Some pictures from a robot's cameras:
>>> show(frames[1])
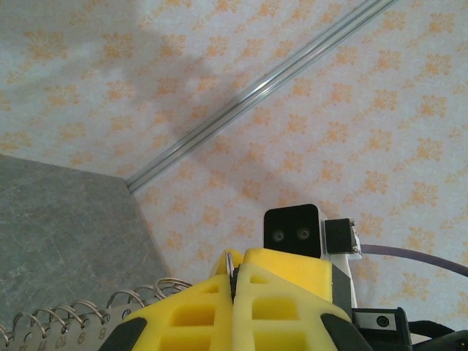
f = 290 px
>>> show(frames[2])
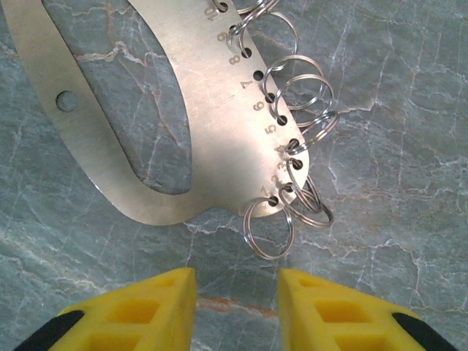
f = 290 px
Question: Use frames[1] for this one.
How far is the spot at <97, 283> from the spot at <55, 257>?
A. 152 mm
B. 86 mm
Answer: B

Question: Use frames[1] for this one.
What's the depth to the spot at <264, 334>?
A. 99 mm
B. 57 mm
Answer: B

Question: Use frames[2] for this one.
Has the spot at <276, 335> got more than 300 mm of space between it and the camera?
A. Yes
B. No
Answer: B

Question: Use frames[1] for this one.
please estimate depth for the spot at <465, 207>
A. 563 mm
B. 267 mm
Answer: A

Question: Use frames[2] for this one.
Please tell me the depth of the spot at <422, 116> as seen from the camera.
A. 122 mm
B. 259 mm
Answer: A

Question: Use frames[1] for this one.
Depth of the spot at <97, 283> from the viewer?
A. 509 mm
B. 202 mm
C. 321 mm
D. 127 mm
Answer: A

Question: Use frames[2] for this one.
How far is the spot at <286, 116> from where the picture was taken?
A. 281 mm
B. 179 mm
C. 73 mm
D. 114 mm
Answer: D

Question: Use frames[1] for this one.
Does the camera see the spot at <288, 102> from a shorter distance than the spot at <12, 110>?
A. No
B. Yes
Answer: A

